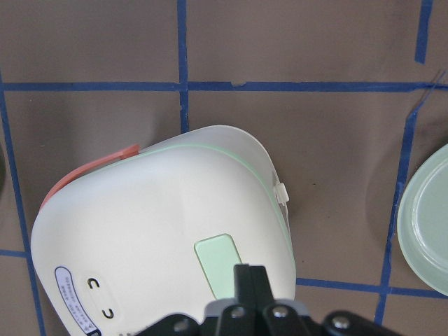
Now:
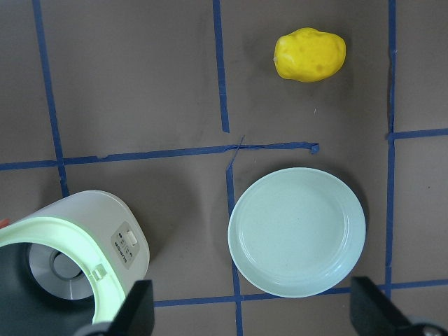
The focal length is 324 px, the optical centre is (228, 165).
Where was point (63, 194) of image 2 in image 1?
[182, 128]
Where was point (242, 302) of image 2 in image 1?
[389, 295]
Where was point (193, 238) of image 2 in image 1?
[340, 205]
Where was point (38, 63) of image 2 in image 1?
out of view
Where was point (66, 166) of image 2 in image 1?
[190, 92]
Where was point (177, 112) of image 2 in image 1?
[353, 27]
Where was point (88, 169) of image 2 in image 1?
[218, 98]
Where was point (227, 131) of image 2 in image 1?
[422, 61]
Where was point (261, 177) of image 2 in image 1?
out of view
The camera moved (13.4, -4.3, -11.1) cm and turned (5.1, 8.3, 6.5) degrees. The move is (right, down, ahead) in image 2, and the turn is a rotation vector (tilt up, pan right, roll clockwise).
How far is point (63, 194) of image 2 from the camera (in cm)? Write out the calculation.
Same point in image 1: (182, 128)
Lens distortion: small
Without the rotation = (182, 128) rotated by (-5.1, -8.3, -6.5) degrees = (131, 165)
Parallax in x = 131 − 63 = 68 px
Pixels from centre = 131 − 228 = -97 px
Depth = (focal length × move right − pixels from centre × move ahead) ÷ parallax = (324 × 13.4 − (-97) × (-11.1)) ÷ 68 = (4341.6 − 1076.7) ÷ 68 = 3264.9 ÷ 68 = 48.0 cm
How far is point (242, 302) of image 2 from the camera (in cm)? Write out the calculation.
Same point in image 1: (389, 295)
Lens distortion: small
Without the rotation = (389, 295) rotated by (-5.1, -8.3, -6.5) degrees = (353, 304)
Parallax in x = 353 − 242 = 111 px
Pixels from centre = 353 − 228 = 125 px
Depth = (focal length × move right − pixels from centre × move ahead) ÷ parallax = (324 × 13.4 − 125 × (-11.1)) ÷ 111 = (4341.6 − (-1387.5)) ÷ 111 = 5729.1 ÷ 111 = 51.6 cm
